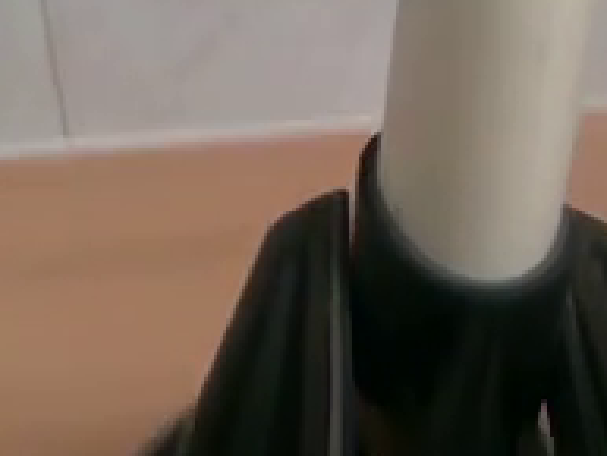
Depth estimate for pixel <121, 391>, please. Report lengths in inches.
18.3 in
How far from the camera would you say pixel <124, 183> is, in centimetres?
60.3 cm
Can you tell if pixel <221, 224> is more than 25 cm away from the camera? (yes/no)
yes
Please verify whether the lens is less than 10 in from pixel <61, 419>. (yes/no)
no
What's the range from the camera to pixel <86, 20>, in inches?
25.0 in
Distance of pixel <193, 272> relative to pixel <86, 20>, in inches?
7.6 in
